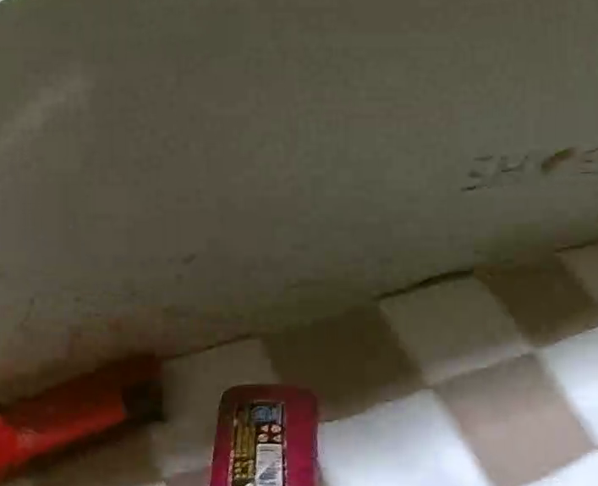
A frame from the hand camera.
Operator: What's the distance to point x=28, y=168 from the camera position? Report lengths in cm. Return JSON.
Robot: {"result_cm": 8}
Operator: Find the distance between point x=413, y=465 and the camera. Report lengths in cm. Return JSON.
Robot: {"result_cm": 13}
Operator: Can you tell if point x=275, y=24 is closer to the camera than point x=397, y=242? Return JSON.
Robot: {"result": true}
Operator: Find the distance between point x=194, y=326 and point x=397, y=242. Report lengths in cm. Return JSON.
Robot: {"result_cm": 6}
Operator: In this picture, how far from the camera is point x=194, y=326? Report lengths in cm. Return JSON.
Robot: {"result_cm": 14}
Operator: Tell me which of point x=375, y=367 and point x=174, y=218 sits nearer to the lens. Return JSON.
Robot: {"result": "point x=174, y=218"}
